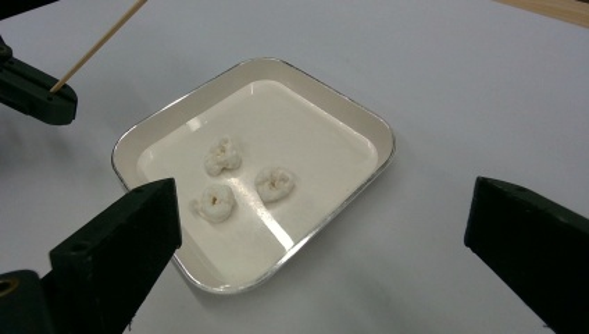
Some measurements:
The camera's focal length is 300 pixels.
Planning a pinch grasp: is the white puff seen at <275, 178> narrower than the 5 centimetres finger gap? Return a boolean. True
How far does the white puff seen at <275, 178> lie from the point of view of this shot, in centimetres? Approximately 18.9 centimetres
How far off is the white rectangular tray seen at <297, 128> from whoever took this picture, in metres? Approximately 0.224 metres
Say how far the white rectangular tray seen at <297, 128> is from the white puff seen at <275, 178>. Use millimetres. Approximately 52 millimetres
